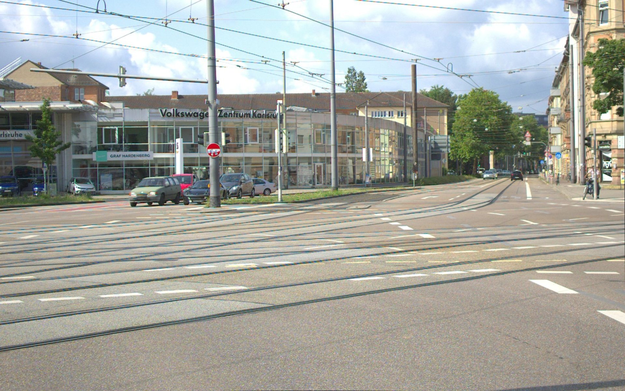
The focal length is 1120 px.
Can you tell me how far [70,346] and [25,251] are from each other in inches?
539

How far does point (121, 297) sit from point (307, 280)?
3.06m

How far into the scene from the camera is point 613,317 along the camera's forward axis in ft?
39.7

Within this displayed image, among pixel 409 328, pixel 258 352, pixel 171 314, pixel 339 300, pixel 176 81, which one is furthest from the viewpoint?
pixel 176 81

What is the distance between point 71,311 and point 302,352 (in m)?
3.80

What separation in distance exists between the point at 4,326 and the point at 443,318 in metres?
4.59

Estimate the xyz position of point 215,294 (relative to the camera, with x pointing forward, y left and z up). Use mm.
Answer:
(14205, 1209, -1295)

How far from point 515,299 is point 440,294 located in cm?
96

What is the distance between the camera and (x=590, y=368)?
30.1 ft

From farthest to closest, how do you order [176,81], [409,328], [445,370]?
[176,81], [409,328], [445,370]

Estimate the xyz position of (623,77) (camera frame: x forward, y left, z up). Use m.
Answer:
(73.70, -20.68, 7.47)

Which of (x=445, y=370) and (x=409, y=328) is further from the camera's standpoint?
(x=409, y=328)

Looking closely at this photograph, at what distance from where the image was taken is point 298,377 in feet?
28.1

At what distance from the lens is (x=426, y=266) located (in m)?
18.0

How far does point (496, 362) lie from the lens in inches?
372

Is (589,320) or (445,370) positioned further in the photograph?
(589,320)

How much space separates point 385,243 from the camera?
78.9 ft

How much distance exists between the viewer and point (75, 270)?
17.9 metres

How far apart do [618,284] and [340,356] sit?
6.93 metres

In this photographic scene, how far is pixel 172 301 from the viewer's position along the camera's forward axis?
13.4m

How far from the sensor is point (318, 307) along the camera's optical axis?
42.1 ft

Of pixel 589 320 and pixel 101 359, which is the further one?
pixel 589 320

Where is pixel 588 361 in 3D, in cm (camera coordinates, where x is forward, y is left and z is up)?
(949, -237, -143)
